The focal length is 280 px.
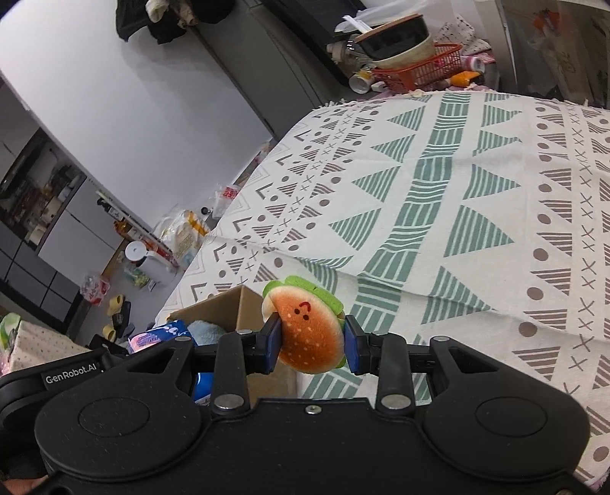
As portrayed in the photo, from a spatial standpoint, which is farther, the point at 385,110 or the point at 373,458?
the point at 385,110

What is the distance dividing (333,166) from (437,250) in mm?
265

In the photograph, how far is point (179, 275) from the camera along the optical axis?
1422 millimetres

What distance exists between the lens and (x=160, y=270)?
1.379 metres

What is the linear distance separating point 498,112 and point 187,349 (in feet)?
1.637

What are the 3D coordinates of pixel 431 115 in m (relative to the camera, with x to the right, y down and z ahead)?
(0.207, -0.239, 0.430)

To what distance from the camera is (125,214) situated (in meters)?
1.363

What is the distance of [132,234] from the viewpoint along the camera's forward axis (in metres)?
1.599

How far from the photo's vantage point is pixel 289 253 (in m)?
0.411

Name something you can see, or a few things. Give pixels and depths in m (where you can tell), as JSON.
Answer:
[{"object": "grey plush", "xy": [204, 331], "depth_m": 0.317}, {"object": "tissue packet", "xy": [168, 329]}, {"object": "red basket", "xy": [419, 72], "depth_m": 0.467}, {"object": "plush hamburger", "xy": [309, 328], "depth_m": 0.124}]

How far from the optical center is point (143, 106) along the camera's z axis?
3.539 ft

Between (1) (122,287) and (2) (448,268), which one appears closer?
(2) (448,268)

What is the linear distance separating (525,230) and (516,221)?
1.5 cm

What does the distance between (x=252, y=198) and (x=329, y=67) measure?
450 millimetres

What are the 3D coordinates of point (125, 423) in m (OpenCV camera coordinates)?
(-0.039, 0.036, 0.041)

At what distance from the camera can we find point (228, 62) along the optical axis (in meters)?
1.273

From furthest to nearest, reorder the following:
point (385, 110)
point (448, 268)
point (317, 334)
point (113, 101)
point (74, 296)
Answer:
1. point (74, 296)
2. point (113, 101)
3. point (385, 110)
4. point (448, 268)
5. point (317, 334)

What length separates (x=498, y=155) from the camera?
0.305m
